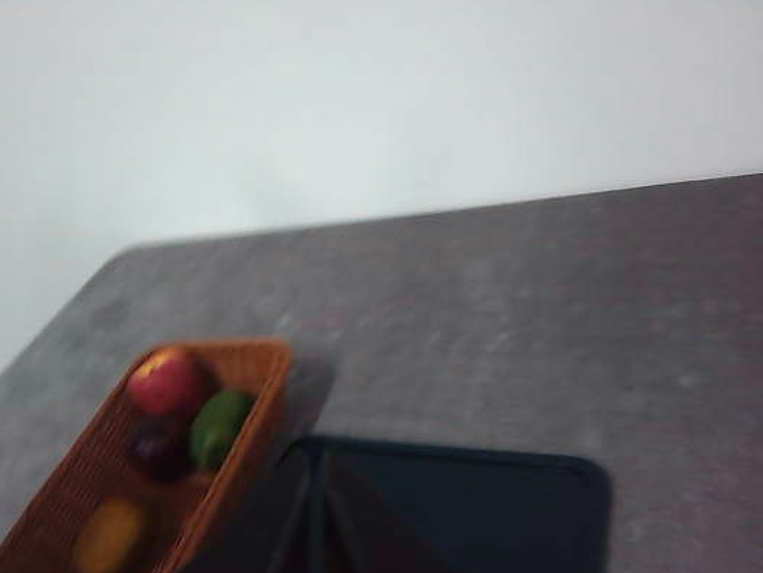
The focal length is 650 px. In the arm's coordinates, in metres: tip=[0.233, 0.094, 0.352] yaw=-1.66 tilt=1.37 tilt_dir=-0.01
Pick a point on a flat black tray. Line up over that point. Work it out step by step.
Flat black tray: pixel (475, 526)
Going straight down, the gripper lands: below the picture
Gap right in the picture: about -0.005 m
Gap up in the picture: about 0.221 m
Picture right, in the arm's axes = (cos(yaw), sin(yaw)) = (cos(-1.66), sin(-1.66)) = (-0.089, -0.996)
Picture up, in the arm's axes = (-sin(yaw), cos(yaw)) = (0.996, -0.089)
Move = gap right * picture right + gap up * picture up = -0.005 * (-0.089, -0.996) + 0.221 * (0.996, -0.089) = (0.221, -0.015) m
Target = tip + move = (0.233, 0.094) + (0.221, -0.015) = (0.454, 0.079) m
Length of the move = sqrt(0.221^2 + (-0.015)^2) = 0.222 m
Lined up before the move (within 0.02 m)? 0.222 >= 0.02, so no
